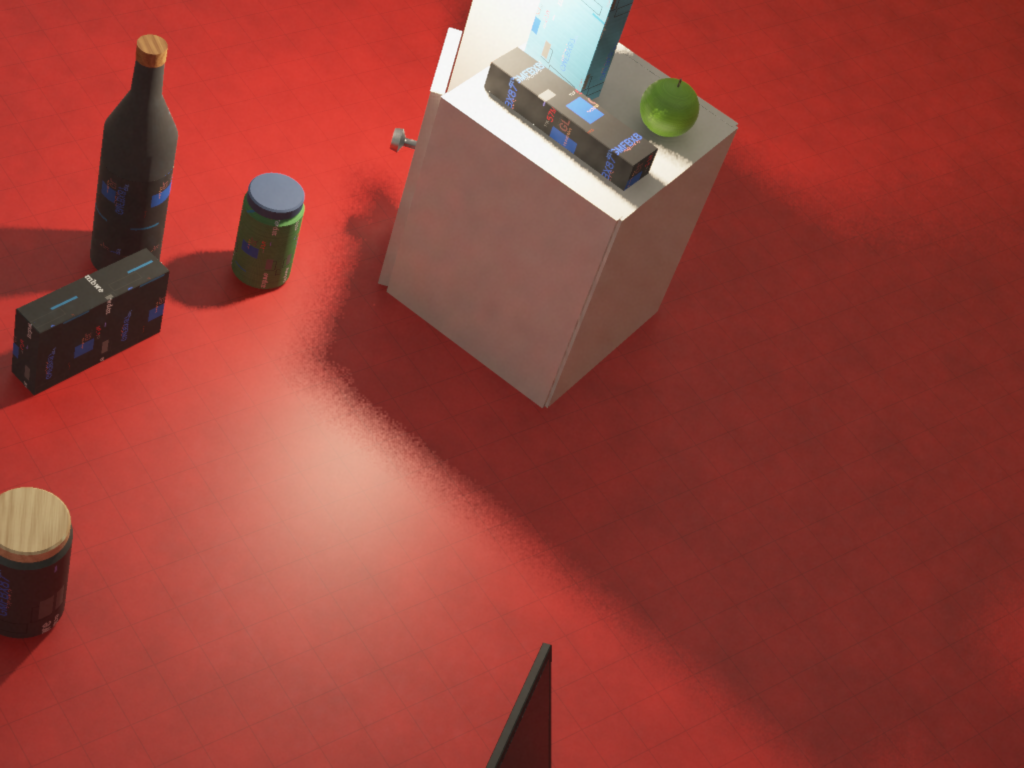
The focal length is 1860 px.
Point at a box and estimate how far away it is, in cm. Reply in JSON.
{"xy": [88, 321], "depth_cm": 187.8}
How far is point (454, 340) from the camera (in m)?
2.090
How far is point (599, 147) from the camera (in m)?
1.870
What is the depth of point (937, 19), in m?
2.764
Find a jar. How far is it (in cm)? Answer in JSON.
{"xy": [33, 561], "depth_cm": 162.5}
